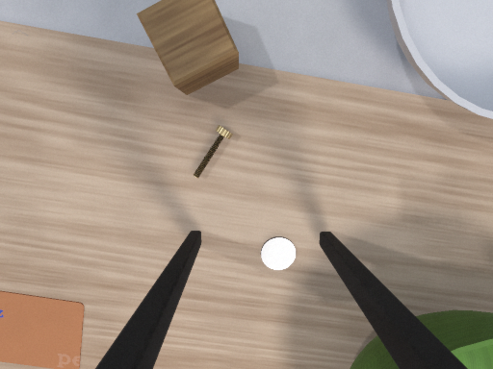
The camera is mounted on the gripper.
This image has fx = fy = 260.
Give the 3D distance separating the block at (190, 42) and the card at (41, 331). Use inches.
8.1
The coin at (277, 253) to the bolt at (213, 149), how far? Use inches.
3.0
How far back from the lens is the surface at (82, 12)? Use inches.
5.6
